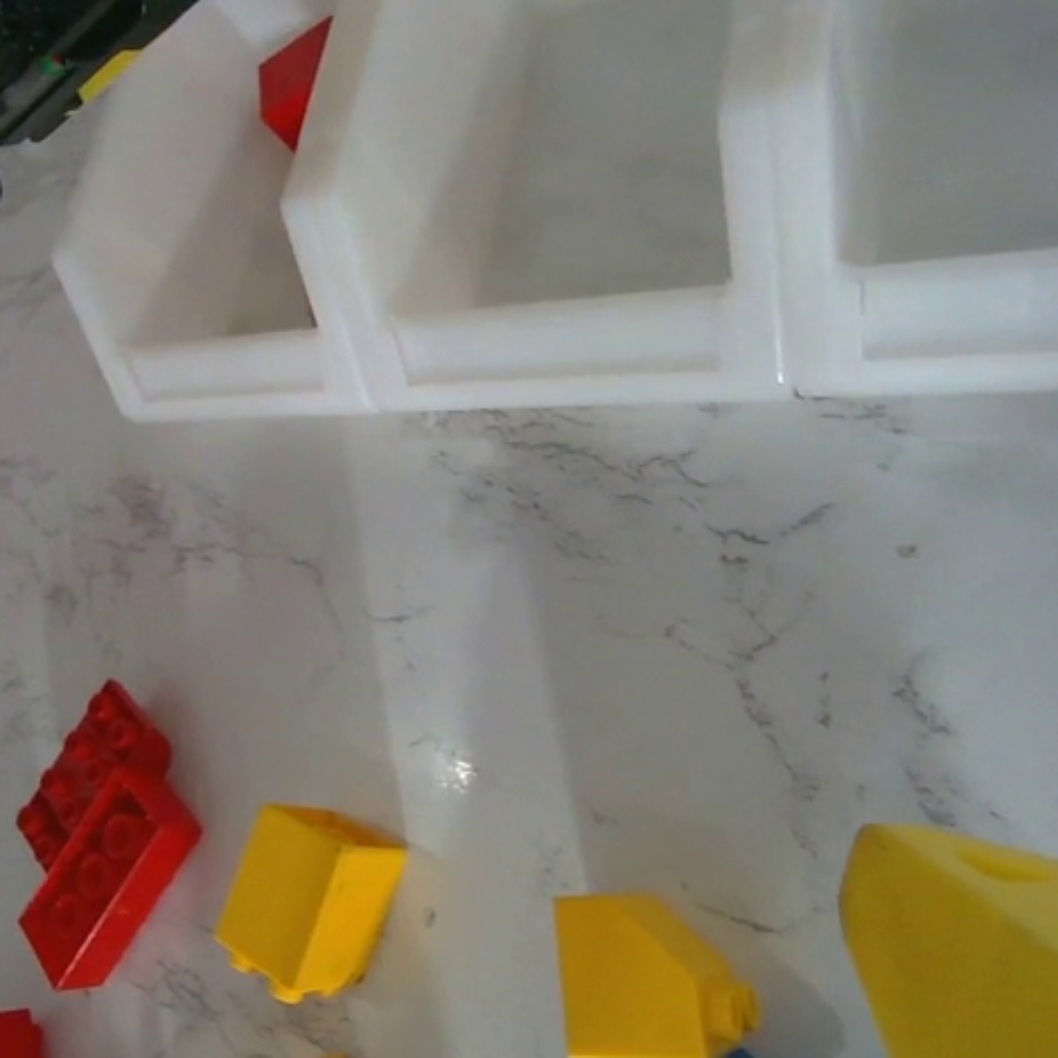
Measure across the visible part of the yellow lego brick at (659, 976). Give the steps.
True size ≈ 3.8 cm
Edge pixels: (562, 976), (736, 976)
Size in pixels = 736 - 562 = 174 px
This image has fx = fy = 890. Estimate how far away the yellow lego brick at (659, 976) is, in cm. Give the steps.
Depth = focal length * true size / size in pixels = 890 * 3.8 / 174 = 19.4 cm
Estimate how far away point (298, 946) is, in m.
0.226
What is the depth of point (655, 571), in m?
0.240
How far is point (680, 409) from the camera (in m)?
0.251
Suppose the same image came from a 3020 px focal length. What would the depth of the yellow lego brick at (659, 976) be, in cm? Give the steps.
Depth = focal length * true size / size in pixels = 3020 * 3.8 / 174 = 66.0 cm
